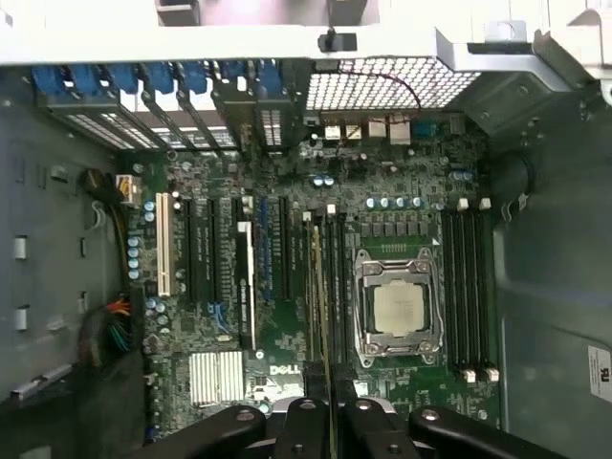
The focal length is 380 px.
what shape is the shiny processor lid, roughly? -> it's roughly square.
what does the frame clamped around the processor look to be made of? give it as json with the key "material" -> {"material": "metal"}
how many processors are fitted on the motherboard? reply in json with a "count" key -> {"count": 1}
I'd like the distance from the camera to pixel [284, 115]. -> About 25.0 cm.
